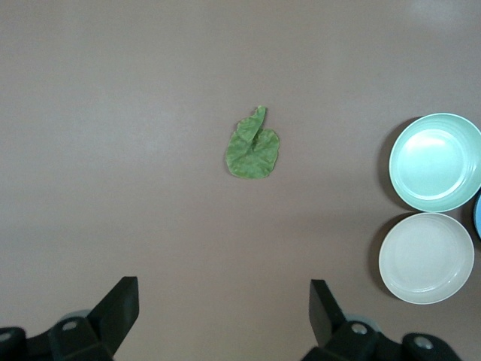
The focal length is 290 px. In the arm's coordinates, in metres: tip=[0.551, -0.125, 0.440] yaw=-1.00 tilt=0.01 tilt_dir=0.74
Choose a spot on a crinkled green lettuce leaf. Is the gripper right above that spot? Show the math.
Crinkled green lettuce leaf: at (252, 148)
Spot straight below the gripper: (238, 196)
Error right in the image ≈ 0.031 m
Error up in the image ≈ 0.099 m
Image right, in the arm's axes = (cos(yaw), sin(yaw)) = (cos(-1.00), sin(-1.00)) = (0.540, -0.841)
Image up, in the arm's axes = (-sin(yaw), cos(yaw)) = (0.841, 0.540)
Move = error right · image right + error up · image up = 0.031 · (0.540, -0.841) + 0.099 · (0.841, 0.540) = (0.100, 0.027) m
Target = tip + move = (0.551, -0.125) + (0.100, 0.027) = (0.651, -0.098) m
Distance to move = √(0.100² + 0.027²) = 0.104 m
Lined up (within 0.02 m)? 0.104 ≥ 0.02, so no
